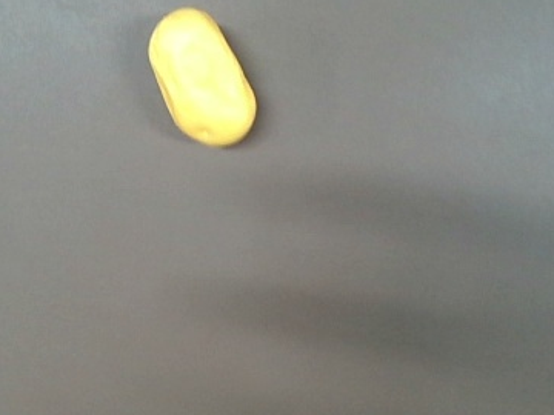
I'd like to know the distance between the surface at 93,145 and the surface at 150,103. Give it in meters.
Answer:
It's about 0.052 meters.
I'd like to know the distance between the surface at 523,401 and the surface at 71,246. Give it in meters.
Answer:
It's about 0.379 meters.
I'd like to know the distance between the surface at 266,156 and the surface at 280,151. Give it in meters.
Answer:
It's about 0.011 meters.
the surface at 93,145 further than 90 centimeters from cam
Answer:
no
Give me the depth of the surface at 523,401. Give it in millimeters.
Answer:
That's 488 millimeters.
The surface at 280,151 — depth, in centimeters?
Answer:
The depth is 44.1 centimeters.
